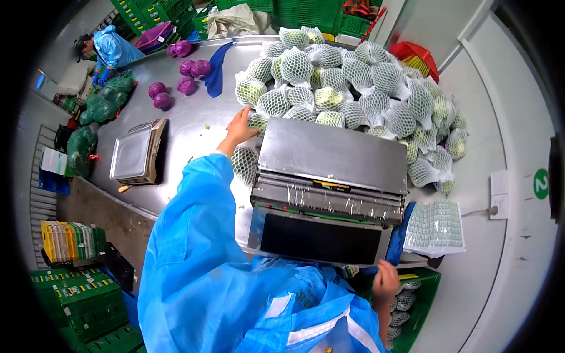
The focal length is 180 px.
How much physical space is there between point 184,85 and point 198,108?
6.05 inches

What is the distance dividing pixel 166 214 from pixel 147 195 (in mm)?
641

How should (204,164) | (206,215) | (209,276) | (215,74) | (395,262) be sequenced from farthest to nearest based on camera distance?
(215,74)
(395,262)
(204,164)
(206,215)
(209,276)

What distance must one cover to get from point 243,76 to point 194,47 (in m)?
0.60

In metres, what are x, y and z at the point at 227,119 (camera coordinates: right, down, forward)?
(-0.266, -0.265, 0.759)

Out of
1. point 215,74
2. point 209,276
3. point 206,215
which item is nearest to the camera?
point 209,276

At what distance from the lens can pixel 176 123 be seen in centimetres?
75.5

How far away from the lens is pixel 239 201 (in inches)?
26.65

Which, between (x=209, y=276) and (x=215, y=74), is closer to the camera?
(x=209, y=276)

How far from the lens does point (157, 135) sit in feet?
2.23

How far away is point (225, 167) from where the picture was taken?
0.42 m

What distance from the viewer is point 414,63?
25.04 inches

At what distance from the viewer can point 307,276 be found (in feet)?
0.95

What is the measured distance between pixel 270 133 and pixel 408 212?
64.0 centimetres

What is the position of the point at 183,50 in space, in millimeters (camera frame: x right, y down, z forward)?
(-634, -791, 773)

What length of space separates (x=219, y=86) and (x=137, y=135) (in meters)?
0.48

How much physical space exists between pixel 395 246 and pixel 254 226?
1.777 ft

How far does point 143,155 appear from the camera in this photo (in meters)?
0.61

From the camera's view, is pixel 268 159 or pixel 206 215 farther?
pixel 268 159

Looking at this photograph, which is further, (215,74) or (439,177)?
(215,74)

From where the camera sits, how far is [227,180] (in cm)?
41.6

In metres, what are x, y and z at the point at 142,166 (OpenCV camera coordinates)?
(-0.626, -0.050, 0.604)

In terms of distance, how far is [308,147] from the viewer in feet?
1.77
